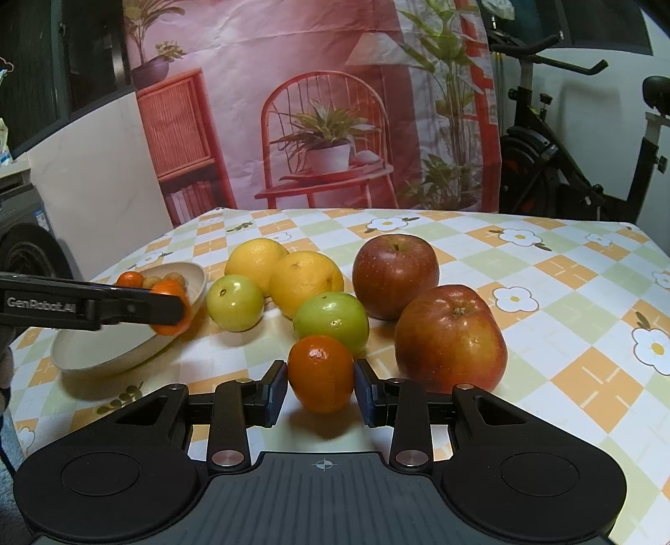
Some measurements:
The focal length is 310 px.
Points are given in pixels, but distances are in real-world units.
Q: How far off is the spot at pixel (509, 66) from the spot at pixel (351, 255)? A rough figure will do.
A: about 127 centimeters
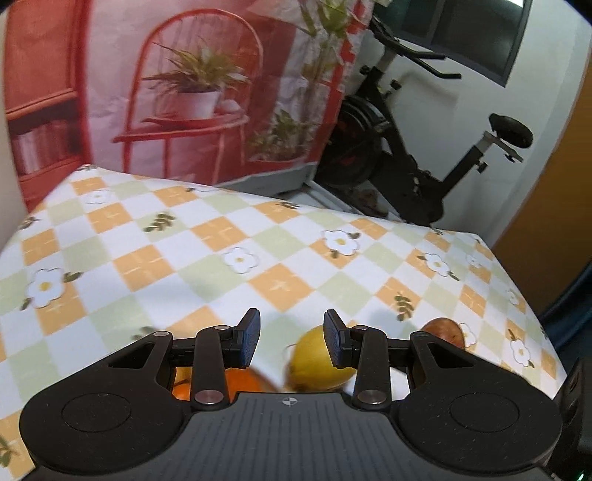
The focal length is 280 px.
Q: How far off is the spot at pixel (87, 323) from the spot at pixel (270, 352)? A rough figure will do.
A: about 18 centimeters
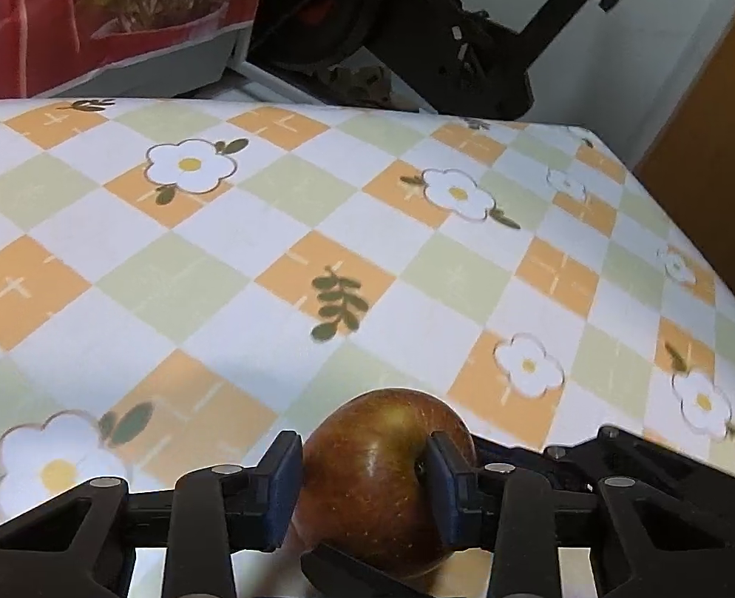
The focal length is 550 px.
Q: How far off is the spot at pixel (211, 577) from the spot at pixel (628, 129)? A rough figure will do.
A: about 141 centimeters
